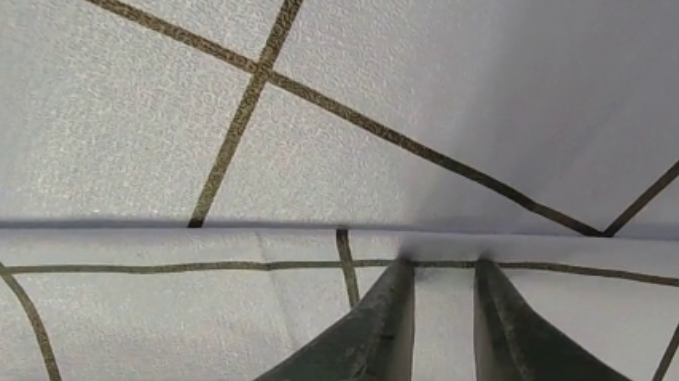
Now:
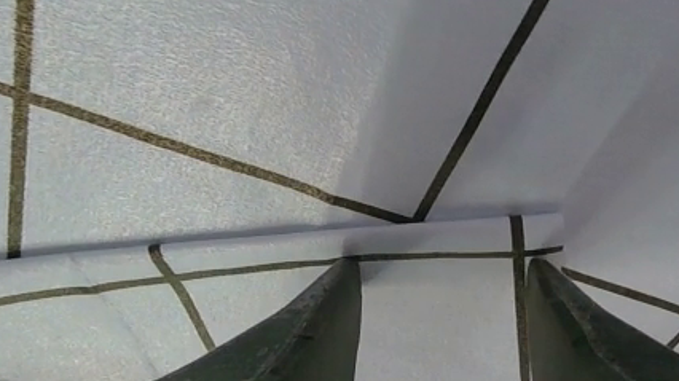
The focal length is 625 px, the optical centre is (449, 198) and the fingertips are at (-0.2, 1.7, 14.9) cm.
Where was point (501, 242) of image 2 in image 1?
out of view
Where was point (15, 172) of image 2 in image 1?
[226, 146]
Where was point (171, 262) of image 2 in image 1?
[354, 248]
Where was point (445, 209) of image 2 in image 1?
[638, 228]
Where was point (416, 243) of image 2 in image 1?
[600, 256]
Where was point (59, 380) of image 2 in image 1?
[200, 350]
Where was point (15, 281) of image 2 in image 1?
[192, 250]
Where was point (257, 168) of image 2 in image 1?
[470, 168]
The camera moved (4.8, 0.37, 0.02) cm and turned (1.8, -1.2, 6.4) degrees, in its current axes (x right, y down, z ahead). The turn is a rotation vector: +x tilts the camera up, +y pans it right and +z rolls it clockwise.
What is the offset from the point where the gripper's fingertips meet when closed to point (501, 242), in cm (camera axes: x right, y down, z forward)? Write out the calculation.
In image 1: out of view, so can't triangulate
Estimated depth ≈ 14.9 cm
Right of the camera = (x - centre x) · depth / focal length = (501 - 449) · 14.9 / 625 = 1.2 cm
Down from the camera = (y - centre y) · depth / focal length = (242 - 198) · 14.9 / 625 = 1.0 cm
Offset = (right, down, depth) - fingertips = (1.2, 1.0, 14.9) - (-0.2, 1.7, 14.9) = (1.4, -0.7, 0.0) cm
Would closing now pinch that exact spot? yes
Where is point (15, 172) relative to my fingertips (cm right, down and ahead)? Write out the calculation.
In image 1: (226, 146)
Lens distortion: small
Corrected for the turn = (226, 146) rotated by (-1.8, 1.2, -6.4) degrees = (238, 190)
Disparity in x = 238 - 15 = 223 px
Pixels from centre = 238 - 449 = -211 px
Depth = (focal length · move right - pixels from centre · move ahead) / disparity = (625 · 4.8 - (-211) · 0.02) / 223 = (3000 - (-4.22)) / 223 = 3004.22 / 223 = 13.5 cm
Right of the camera = (x - centre x) · depth / focal length = (15 - 449) · 13.5 / 625 = -9.4 cm
Down from the camera = (y - centre y) · depth / focal length = (172 - 198) · 13.5 / 625 = -0.6 cm
Offset = (right, down, depth) - fingertips = (-9.4, -0.6, 13.5) - (-0.2, 1.7, 14.9) = (-9.2, -2.3, -1.4) cm
Would closing now pinch that exact spot? no
